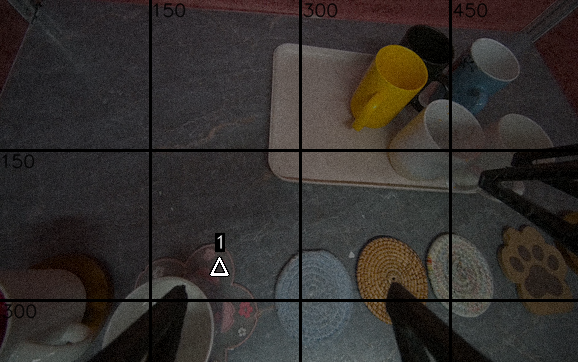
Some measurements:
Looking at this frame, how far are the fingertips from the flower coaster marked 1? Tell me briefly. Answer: The gap is 20.5 cm.
